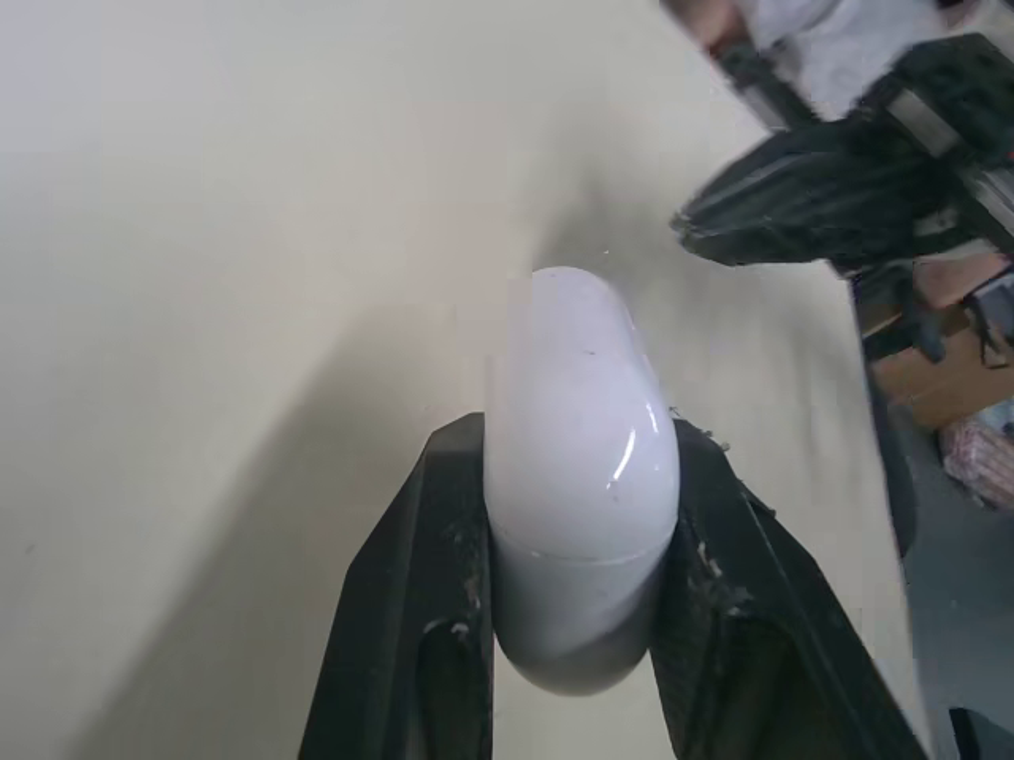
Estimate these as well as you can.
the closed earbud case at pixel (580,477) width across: 0.8 inches.
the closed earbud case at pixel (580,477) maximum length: 2.0 inches.
